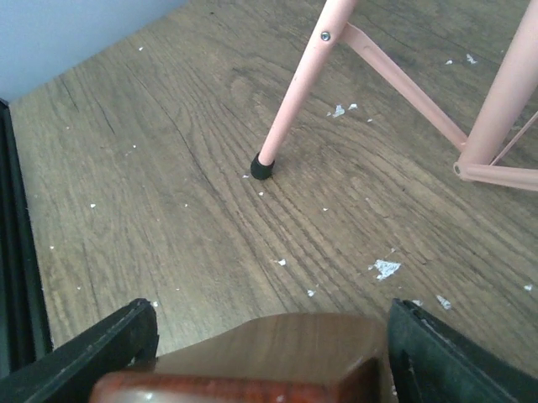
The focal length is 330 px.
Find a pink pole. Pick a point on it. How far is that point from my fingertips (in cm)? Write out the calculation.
Where the fingertips would meet: at (272, 319), depth ≈ 9.5 cm
Pink pole: at (514, 86), depth ≈ 16.4 cm
Forward = object depth - fingertip depth = 16.4 - 9.5 = 6.9 cm
Right of the fingertips ≈ 12.3 cm
Down from the fingertips ≈ -9.3 cm
Straight-line distance = √(forward² + right² + down²) = √(6.9² + 12.3² + (-9.3)²) = 16.9 cm
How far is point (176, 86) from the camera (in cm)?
40.6
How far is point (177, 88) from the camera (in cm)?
40.4
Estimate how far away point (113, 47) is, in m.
0.490
